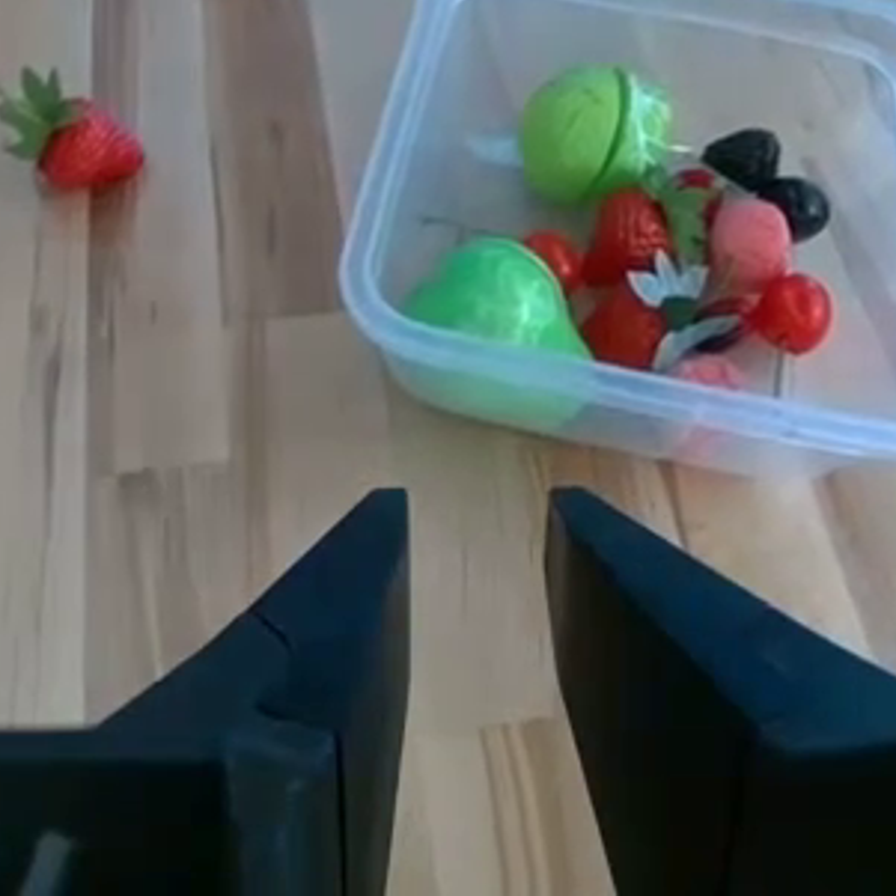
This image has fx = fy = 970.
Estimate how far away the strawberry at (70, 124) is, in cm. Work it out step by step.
Actual size ≈ 2.9 cm
Edges: (37, 161), (91, 102)
Size in pixels = √((91 − 37)² + (161 − 102)²) = 80 px
Depth = focal length × actual size ÷ size in pixels = 970 × 2.9 ÷ 80 = 35.2 cm
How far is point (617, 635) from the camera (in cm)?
8.1
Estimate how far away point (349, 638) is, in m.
0.070
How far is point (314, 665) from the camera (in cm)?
6.6
